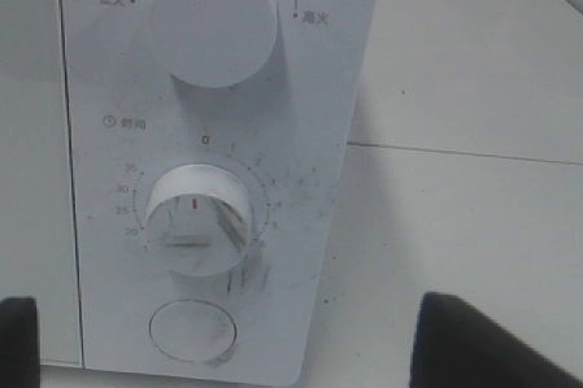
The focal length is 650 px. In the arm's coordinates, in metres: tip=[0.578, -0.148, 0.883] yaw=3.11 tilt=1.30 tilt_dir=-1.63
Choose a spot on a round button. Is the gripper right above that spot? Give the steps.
Round button: at (214, 0)
Going straight down, the gripper lands: below the picture
Error right in the picture ≈ -0.005 m
Error up in the picture ≈ 0.091 m
Picture right, in the arm's axes = (cos(yaw), sin(yaw)) = (cos(3.11), sin(3.11)) = (-1.000, 0.032)
Picture up, in the arm's axes = (-sin(yaw), cos(yaw)) = (-0.032, -1.000)
Move = error right × picture right + error up × picture up = -0.005 × (-1.000, 0.032) + 0.091 × (-0.032, -1.000) = (0.002, -0.091) m
Goal = tip + move = (0.578, -0.148) + (0.002, -0.091) = (0.580, -0.239) m
Length of the move = √(0.002² + (-0.091)²) = 0.091 m
Lined up (within 0.02 m)? 0.091 ≥ 0.02, so no
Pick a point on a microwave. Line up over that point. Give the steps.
Microwave: at (85, 91)
Going straight down, the gripper lands: below the picture
Error right in the picture ≈ -0.043 m
Error up in the picture ≈ 0.108 m
Picture right, in the arm's axes = (cos(yaw), sin(yaw)) = (cos(3.11), sin(3.11)) = (-1.000, 0.032)
Picture up, in the arm's axes = (-sin(yaw), cos(yaw)) = (-0.032, -1.000)
Move = error right × picture right + error up × picture up = -0.043 × (-1.000, 0.032) + 0.108 × (-0.032, -1.000) = (0.040, -0.109) m
Goal = tip + move = (0.578, -0.148) + (0.040, -0.109) = (0.618, -0.257) m
Length of the move = √(0.040² + (-0.109)²) = 0.116 m
Lined up before the move (within 0.02 m)? 0.116 ≥ 0.02, so no
